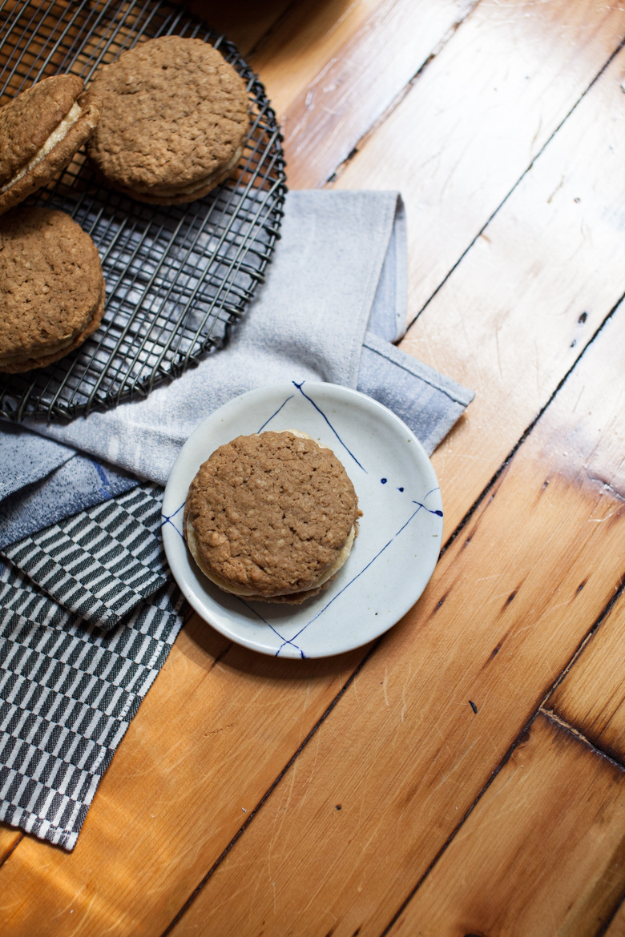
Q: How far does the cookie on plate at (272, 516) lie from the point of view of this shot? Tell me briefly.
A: From the viewpoint of this photo, the cookie on plate at (272, 516) is 0.363 m away.
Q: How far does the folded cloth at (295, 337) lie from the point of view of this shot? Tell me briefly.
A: From the viewpoint of this photo, the folded cloth at (295, 337) is 0.404 m away.
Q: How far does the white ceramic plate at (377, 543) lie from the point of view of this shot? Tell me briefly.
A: From the viewpoint of this photo, the white ceramic plate at (377, 543) is 0.389 m away.
